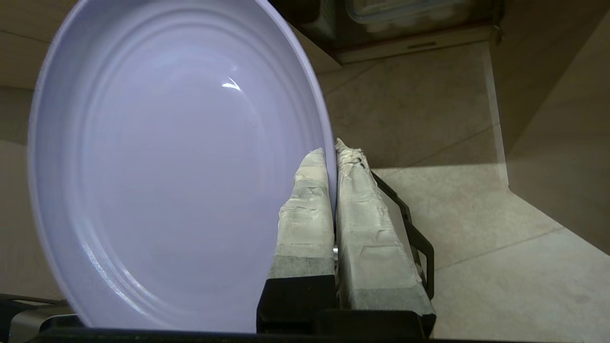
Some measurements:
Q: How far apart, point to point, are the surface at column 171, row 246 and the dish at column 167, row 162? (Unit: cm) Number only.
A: 5
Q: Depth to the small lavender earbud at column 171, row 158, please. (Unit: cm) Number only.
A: Not found.
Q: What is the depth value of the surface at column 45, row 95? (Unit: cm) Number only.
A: 17
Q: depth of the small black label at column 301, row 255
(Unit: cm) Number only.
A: No small black label in this image.
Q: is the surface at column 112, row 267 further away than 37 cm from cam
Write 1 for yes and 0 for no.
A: 0
